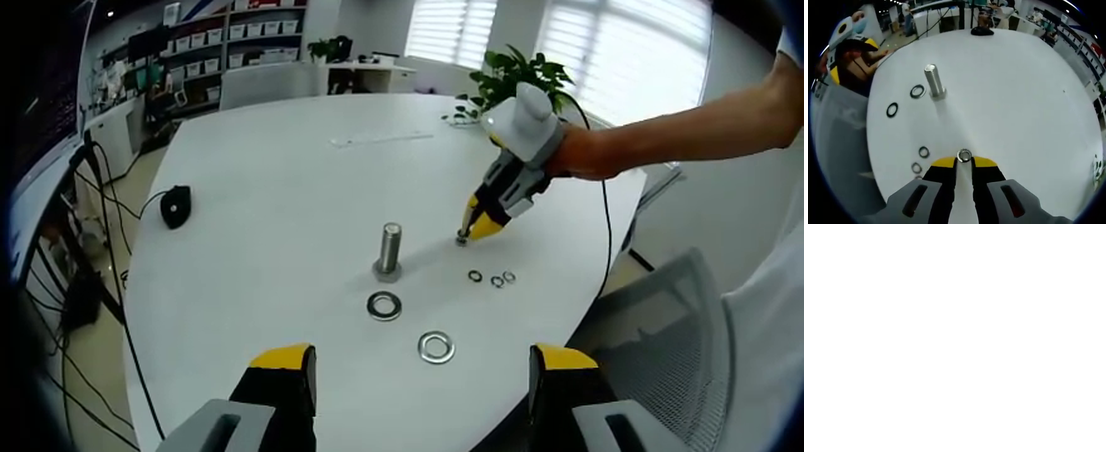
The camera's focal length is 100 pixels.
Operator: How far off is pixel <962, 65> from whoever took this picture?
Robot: Roughly 22.0 cm
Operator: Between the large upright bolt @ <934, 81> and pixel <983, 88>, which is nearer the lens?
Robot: The large upright bolt @ <934, 81>
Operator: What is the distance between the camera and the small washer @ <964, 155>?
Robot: Roughly 13.2 cm
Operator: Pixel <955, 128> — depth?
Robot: Roughly 15.6 cm
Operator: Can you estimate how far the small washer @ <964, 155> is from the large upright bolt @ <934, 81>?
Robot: Roughly 11.8 cm
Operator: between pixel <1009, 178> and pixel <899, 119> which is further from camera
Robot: Pixel <899, 119>
